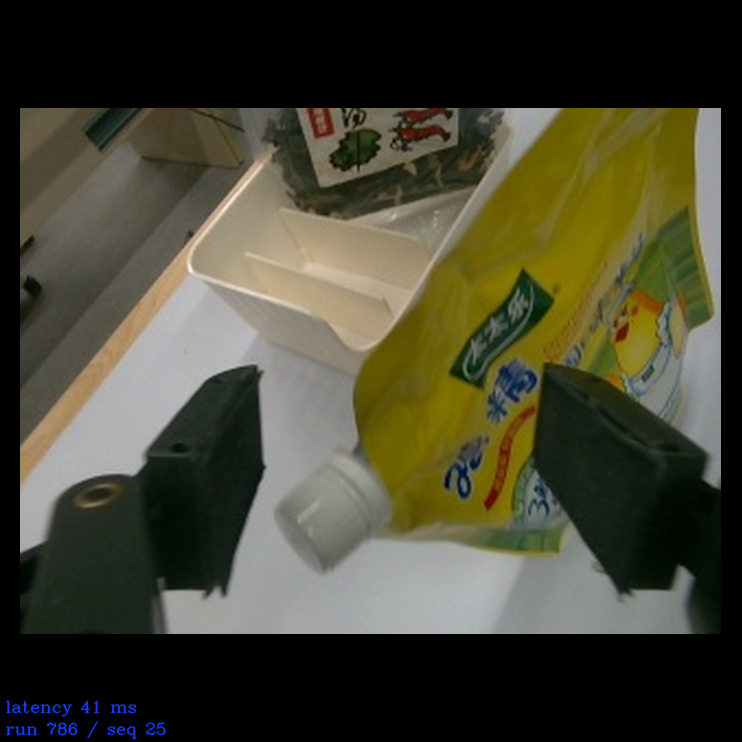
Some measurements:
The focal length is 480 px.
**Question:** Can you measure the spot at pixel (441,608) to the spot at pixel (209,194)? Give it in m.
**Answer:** Estimated: 1.656 m.

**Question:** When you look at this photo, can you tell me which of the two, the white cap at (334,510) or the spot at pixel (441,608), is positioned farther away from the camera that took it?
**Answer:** The spot at pixel (441,608) is the farther one.

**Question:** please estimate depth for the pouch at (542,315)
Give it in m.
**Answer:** Around 0.137 m.

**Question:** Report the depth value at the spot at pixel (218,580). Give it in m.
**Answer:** I'd estimate 0.077 m.

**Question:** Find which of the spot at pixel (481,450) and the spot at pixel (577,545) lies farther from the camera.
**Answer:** The spot at pixel (577,545) lies farther out.

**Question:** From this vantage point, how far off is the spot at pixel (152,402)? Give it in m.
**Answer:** Maybe 0.374 m.

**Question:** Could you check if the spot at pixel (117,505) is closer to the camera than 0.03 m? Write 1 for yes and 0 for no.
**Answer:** 0

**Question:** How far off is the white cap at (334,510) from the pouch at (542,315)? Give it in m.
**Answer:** They're about 0.081 m apart.

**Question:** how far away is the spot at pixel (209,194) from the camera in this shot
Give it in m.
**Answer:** I'd say 1.607 m.

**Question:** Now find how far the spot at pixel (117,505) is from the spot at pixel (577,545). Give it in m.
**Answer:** The distance is about 0.240 m.

